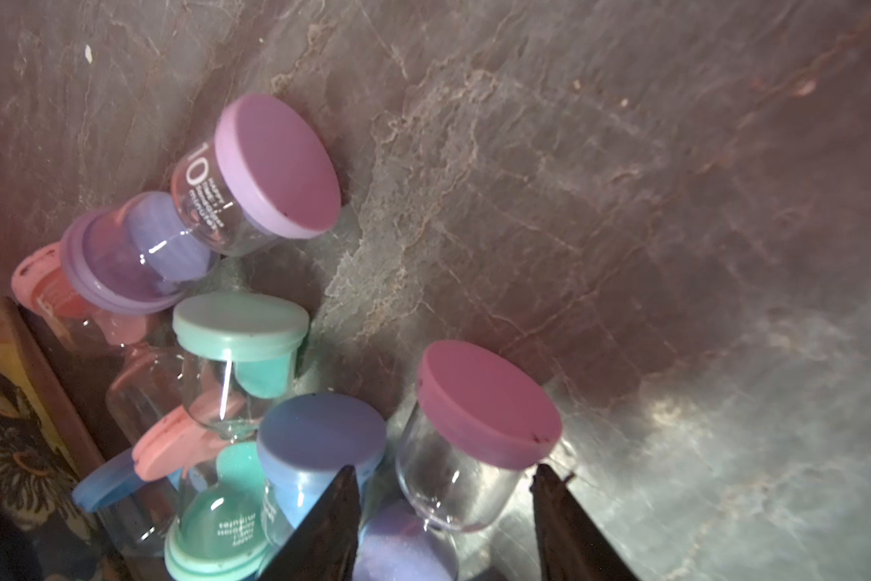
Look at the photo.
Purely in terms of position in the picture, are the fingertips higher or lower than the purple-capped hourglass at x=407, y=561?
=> Higher
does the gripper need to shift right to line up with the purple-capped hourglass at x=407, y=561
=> No
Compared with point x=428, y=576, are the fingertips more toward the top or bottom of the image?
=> Top
